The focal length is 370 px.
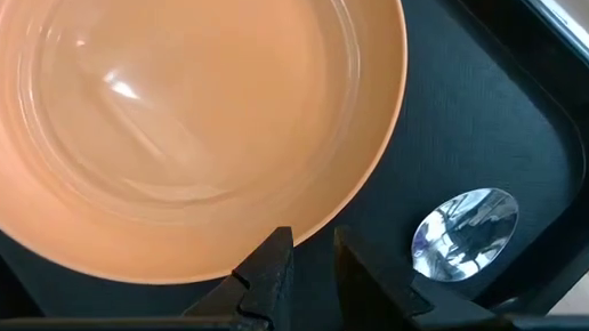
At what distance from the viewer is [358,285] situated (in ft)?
0.270

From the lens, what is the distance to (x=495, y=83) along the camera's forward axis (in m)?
0.241

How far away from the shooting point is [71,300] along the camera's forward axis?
19.8cm

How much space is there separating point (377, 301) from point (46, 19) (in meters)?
0.247

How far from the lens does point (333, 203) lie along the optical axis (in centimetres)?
18.3

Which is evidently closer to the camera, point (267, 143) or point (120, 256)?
point (120, 256)

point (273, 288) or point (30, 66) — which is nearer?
point (273, 288)

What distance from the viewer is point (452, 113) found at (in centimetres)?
23.5

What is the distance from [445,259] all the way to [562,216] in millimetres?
81

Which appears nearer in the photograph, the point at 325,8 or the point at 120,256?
the point at 120,256

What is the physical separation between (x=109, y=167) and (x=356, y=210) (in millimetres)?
145

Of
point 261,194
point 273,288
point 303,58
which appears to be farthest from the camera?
point 303,58

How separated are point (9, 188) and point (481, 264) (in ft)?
0.834

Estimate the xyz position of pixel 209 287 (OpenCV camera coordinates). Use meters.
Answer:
(-0.048, 0.069, 0.204)

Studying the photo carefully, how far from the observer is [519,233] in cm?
22.4

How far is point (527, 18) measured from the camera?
0.232 metres

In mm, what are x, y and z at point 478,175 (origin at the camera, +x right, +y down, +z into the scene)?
(113, 6, 229)

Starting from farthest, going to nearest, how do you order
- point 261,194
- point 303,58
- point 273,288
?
point 303,58 → point 261,194 → point 273,288

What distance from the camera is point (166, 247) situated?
7.20 inches

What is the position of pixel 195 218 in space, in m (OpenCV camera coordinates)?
(-0.053, 0.029, 0.197)

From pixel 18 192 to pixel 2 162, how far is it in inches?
0.76

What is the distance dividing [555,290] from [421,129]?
0.113 m

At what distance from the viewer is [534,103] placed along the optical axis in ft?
0.790
